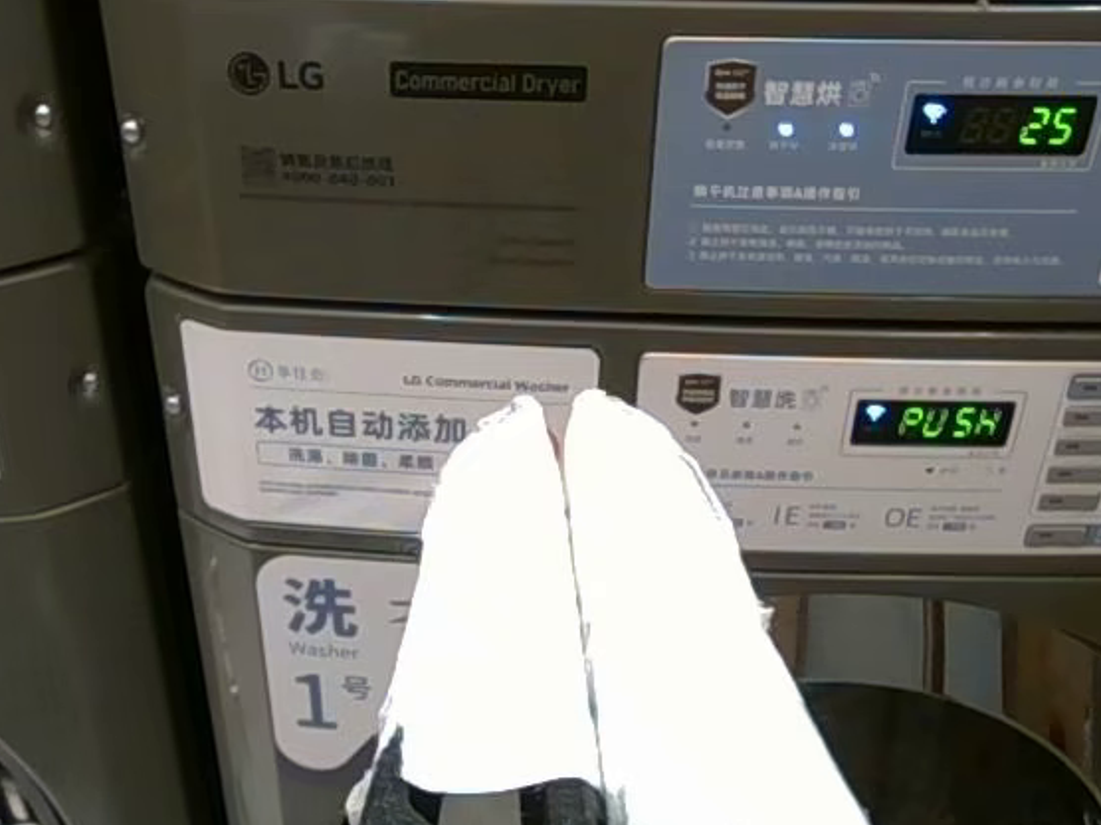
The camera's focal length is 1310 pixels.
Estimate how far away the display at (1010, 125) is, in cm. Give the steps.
Real size ~ 7.1 cm
Opposite edges: (908, 124), (1094, 127)
Size in the image = sqrt((1094 - 908)**2 + (127 - 124)**2) = 186 px
Depth = focal length * real size / size in the image = 1310 * 7.1 / 186 = 50.0 cm
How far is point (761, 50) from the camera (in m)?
0.488
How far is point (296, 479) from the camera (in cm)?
62.5
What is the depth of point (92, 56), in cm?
57.9
